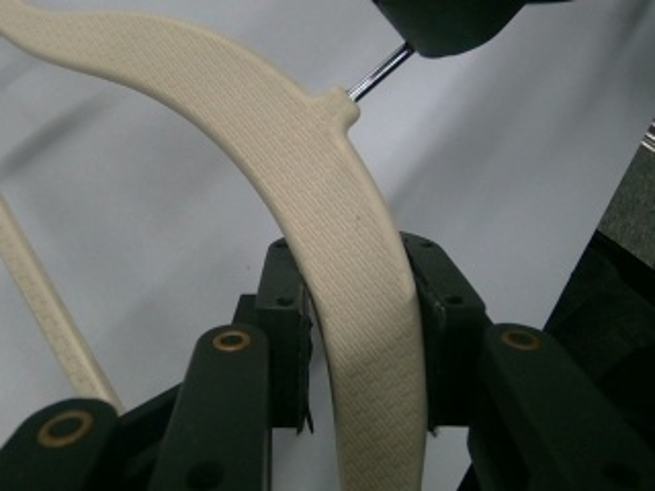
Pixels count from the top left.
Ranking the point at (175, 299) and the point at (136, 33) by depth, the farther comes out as the point at (175, 299).
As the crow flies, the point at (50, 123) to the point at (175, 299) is 2.7 inches.
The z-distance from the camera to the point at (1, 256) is 4.5 inches.
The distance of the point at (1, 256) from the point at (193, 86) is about 3.2 inches.
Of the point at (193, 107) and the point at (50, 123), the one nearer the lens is the point at (193, 107).
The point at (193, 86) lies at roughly 2.9 inches from the camera.
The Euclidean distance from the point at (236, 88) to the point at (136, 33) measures 0.9 inches.
